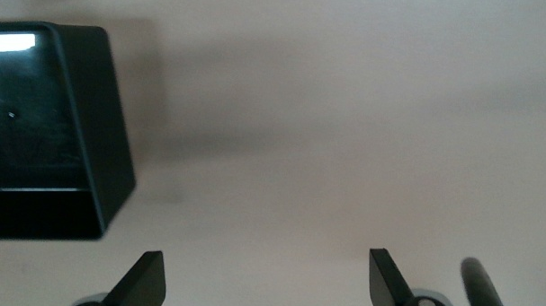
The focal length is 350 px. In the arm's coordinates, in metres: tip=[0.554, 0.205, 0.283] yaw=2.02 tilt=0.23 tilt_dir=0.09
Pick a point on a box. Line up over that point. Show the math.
Box: at (85, 128)
Going straight down, the gripper lands at: (297, 101)
Error right in the image ~ -0.213 m
Error up in the image ~ -0.003 m
Image right, in the arm's axes = (cos(yaw), sin(yaw)) = (cos(2.02), sin(2.02)) = (-0.434, 0.901)
Image up, in the arm's axes = (-sin(yaw), cos(yaw)) = (-0.901, -0.434)
Move = error right * image right + error up * image up = -0.213 * (-0.434, 0.901) + (-0.003) * (-0.901, -0.434) = (0.095, -0.191) m
New position = tip + move = (0.554, 0.205) + (0.095, -0.191) = (0.649, 0.014) m
Length of the move = sqrt(0.095**2 + (-0.191)**2) = 0.213 m
Already lined up (within 0.02 m)? 0.213 >= 0.02, so no
